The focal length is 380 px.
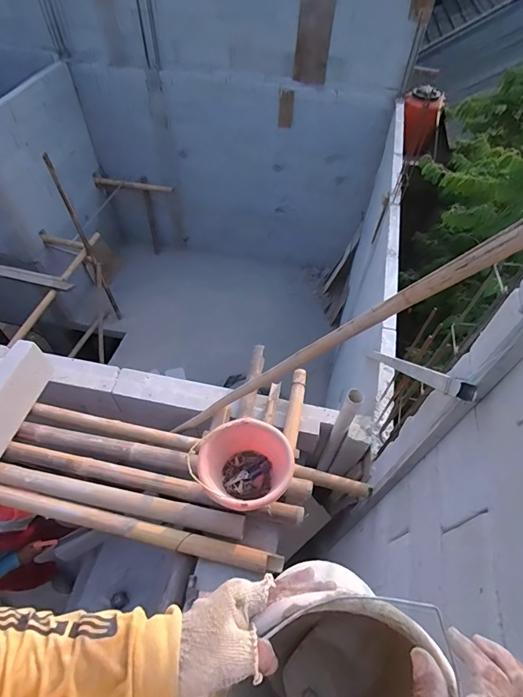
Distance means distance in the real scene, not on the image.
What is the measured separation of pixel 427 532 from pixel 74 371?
1543 mm

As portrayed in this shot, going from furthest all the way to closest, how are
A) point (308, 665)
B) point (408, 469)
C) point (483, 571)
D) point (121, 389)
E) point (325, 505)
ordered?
point (325, 505) → point (121, 389) → point (408, 469) → point (483, 571) → point (308, 665)

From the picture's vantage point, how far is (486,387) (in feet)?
2.42

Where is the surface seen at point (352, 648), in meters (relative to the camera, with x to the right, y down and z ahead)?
(0.116, 0.382, 0.482)

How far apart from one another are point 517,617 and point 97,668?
563mm

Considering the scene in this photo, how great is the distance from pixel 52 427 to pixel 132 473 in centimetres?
38.4

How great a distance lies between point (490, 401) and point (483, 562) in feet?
0.94

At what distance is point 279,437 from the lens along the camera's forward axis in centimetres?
128.3

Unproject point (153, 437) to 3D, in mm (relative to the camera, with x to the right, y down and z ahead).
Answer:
(-420, 347, 1472)

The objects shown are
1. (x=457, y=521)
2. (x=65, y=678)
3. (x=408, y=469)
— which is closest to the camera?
(x=65, y=678)

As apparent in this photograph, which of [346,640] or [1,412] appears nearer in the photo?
[346,640]

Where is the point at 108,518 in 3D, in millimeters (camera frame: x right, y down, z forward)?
(-513, 571, 1269)

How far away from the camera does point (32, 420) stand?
4.919 feet

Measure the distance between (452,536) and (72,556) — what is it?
1.99 m

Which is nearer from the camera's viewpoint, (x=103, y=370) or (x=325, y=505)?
(x=103, y=370)

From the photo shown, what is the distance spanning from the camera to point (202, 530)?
1.27m

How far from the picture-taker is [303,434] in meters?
1.55

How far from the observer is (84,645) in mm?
329

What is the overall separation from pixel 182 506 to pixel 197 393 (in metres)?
0.53

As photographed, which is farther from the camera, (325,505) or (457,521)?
(325,505)

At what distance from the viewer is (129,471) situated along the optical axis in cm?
138.4

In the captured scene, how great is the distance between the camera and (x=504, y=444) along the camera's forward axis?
65.3 cm

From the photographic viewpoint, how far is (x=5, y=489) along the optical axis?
4.262ft
